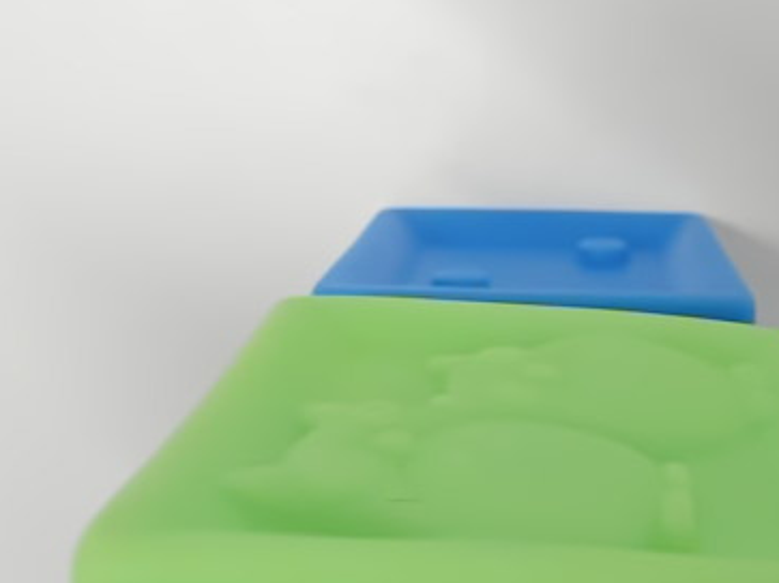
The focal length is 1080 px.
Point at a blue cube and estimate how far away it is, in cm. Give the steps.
Position in the image: (535, 256)
Endpoints: (354, 244), (735, 268)
Size in pixels = √((735 − 354)² + (268 − 244)²) = 382 px
Actual size ≈ 5.3 cm
Depth = focal length × actual size ÷ size in pixels = 1080 × 5.3 ÷ 382 = 15.0 cm
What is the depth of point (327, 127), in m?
0.172
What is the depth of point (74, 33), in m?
0.169
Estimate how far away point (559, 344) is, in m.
0.098
